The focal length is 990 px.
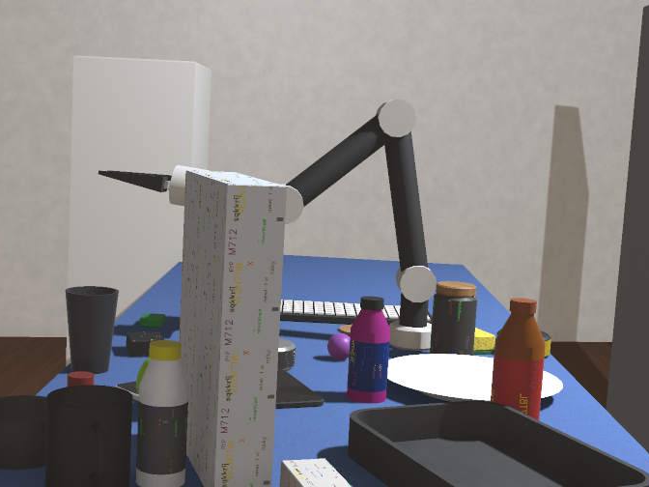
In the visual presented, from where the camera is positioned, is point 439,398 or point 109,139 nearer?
point 439,398

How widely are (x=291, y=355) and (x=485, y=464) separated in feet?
1.381

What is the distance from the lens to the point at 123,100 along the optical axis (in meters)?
2.355

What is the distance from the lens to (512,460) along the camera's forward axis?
1.064m

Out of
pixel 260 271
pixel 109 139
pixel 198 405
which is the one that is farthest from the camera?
pixel 109 139

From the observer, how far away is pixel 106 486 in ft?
2.936

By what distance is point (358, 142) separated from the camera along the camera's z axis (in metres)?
1.536

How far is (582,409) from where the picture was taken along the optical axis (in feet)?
4.249

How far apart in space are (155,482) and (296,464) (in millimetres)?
135

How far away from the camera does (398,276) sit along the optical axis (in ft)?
5.258

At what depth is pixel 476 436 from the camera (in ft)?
3.745

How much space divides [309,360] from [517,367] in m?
0.417

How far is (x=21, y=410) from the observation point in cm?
102.9

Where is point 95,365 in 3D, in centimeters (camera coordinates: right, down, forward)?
(-30.9, 16.5, 131.7)

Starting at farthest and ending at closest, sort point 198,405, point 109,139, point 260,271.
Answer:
point 109,139, point 198,405, point 260,271

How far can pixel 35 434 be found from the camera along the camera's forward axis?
37.58 inches

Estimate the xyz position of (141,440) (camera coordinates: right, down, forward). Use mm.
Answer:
(-173, 186, 925)

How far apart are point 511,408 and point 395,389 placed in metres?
0.240

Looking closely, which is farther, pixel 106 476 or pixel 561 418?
pixel 561 418

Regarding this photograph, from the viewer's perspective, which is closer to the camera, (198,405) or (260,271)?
(260,271)

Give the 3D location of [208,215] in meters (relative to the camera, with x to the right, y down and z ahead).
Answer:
(-0.111, -0.026, 0.939)

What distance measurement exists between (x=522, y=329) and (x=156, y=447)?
44.9cm

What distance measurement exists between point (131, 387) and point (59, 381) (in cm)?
11.1
